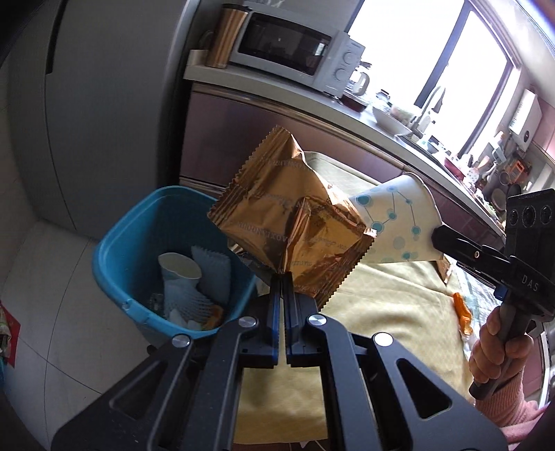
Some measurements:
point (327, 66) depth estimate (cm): 53.2
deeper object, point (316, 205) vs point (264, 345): point (316, 205)
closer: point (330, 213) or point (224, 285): point (330, 213)
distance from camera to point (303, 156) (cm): 10.9
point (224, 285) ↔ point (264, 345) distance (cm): 30.4
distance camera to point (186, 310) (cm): 31.5
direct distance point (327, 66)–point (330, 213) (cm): 66.5
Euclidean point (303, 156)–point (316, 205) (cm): 2.7
